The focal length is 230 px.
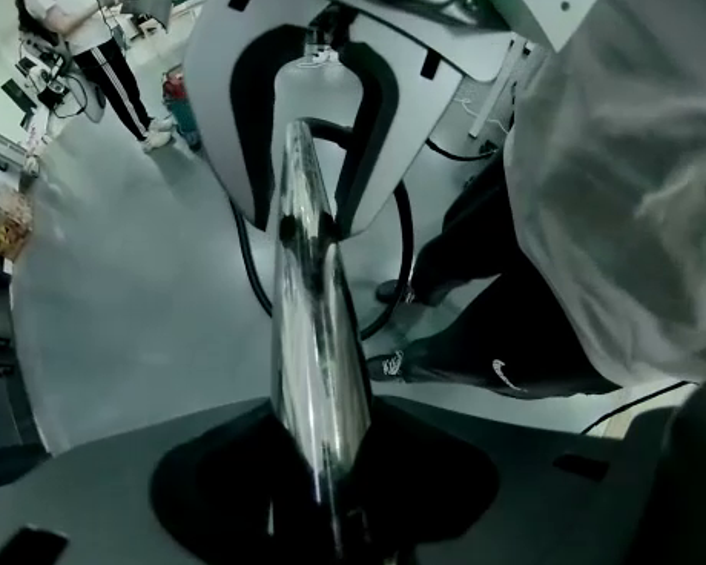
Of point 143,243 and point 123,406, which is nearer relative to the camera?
point 123,406

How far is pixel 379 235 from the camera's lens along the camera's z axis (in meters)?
1.09

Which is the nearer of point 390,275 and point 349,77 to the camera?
point 390,275

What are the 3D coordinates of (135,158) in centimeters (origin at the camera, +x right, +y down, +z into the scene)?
(-158.5, -95.1, 116.5)

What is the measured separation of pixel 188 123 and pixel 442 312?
1.73 metres

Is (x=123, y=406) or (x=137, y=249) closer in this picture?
(x=123, y=406)

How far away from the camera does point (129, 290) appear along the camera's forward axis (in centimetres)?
90.1

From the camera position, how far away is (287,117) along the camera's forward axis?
128.6 centimetres

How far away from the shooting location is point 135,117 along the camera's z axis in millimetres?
1022

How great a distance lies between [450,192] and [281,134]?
1039 millimetres

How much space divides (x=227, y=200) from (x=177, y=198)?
0.35 m

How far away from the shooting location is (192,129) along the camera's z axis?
1051mm

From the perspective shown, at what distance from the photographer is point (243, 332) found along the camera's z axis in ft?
2.99

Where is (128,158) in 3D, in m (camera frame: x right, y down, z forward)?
(-1.687, -0.979, 1.165)

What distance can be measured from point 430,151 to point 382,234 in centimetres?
63.5

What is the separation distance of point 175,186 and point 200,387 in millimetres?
1167

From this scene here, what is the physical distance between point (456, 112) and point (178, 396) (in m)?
2.37

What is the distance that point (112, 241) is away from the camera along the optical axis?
0.97 m

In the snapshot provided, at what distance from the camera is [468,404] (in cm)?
91.6

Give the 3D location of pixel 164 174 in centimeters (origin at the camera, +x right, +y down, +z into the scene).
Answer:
(-119.0, -71.7, 112.8)

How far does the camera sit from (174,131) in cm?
123.8

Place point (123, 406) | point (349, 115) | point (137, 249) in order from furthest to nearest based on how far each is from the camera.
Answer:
point (349, 115), point (137, 249), point (123, 406)

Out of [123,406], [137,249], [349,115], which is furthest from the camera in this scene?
[349,115]
